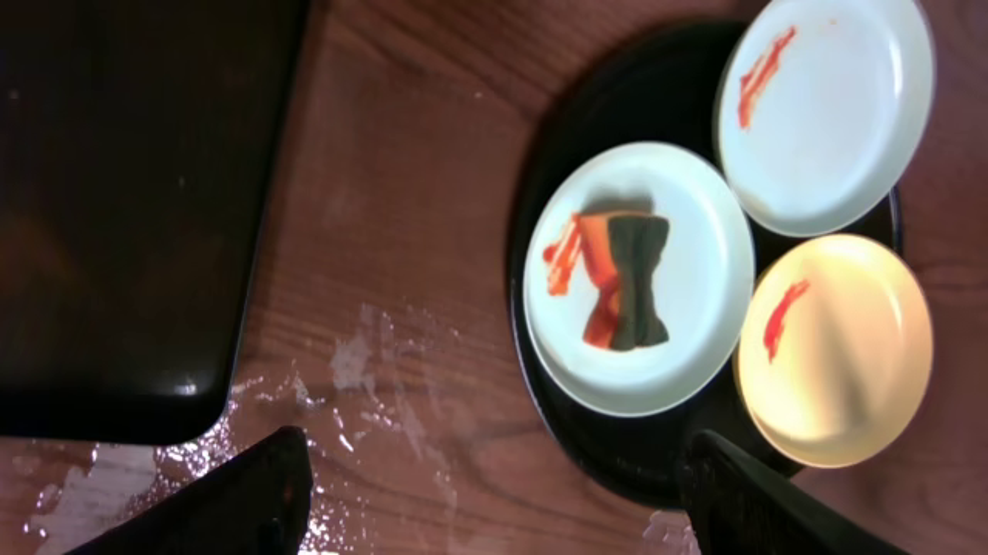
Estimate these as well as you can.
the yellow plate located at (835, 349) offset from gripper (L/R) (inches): 11.3 right
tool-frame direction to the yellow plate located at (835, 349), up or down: down
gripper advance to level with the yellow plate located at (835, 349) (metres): 0.282
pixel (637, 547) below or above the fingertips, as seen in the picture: below
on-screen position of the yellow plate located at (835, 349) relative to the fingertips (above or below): above
